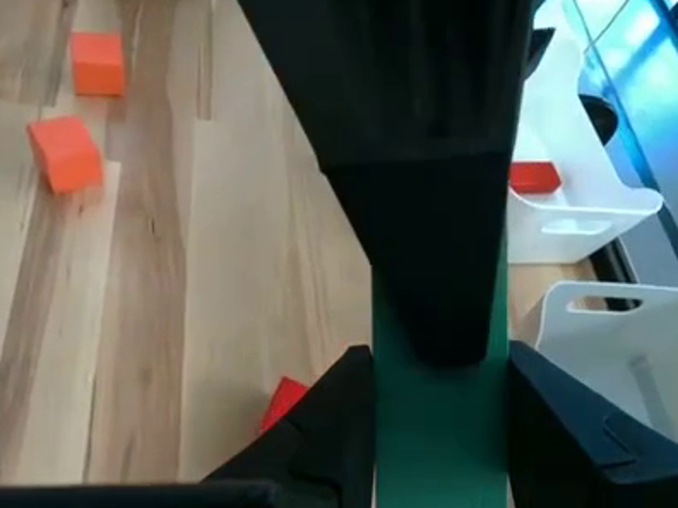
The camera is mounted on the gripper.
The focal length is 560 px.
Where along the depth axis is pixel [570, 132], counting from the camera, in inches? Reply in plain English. The depth of pixel [570, 132] is 18.7 inches.
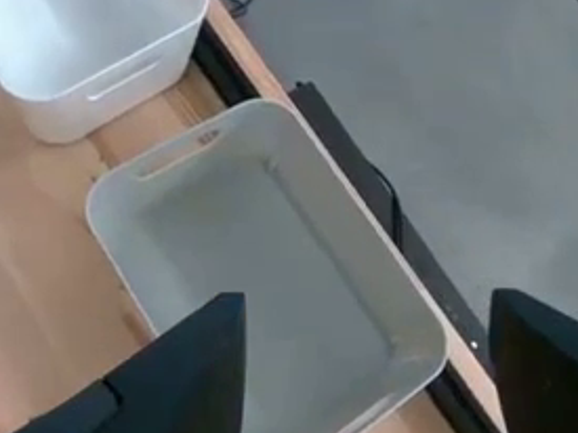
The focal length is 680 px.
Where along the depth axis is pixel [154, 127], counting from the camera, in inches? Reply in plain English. The depth of pixel [154, 127] is 19.3 inches.
